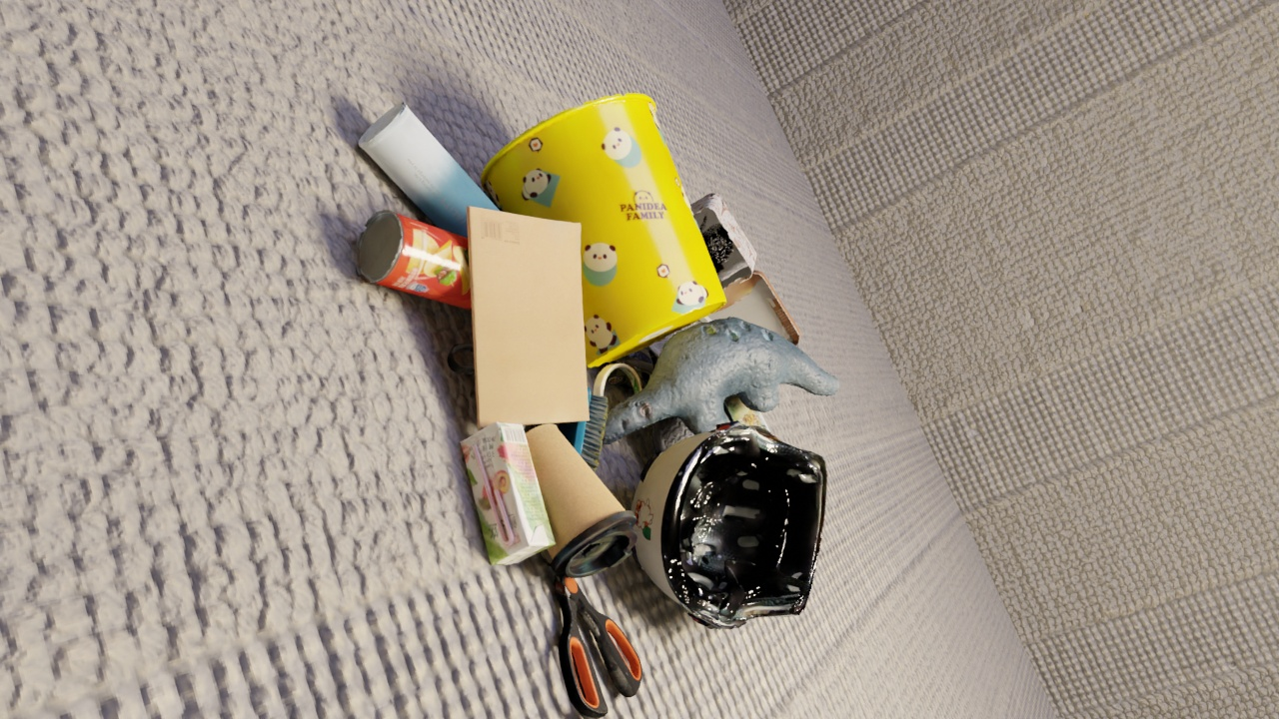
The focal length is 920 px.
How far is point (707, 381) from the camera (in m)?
1.097
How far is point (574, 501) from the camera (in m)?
0.837
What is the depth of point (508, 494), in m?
0.822
